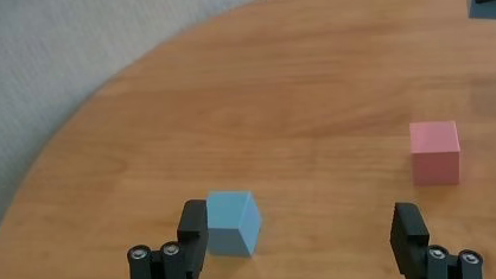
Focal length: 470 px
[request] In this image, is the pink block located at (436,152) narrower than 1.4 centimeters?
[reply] No
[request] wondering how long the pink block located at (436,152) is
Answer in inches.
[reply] 1.7 inches
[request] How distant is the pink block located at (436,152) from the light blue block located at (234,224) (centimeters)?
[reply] 13.6 centimeters
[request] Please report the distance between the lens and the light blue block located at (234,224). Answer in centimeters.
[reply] 29.0 centimeters
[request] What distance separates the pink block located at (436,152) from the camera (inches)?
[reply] 11.7 inches
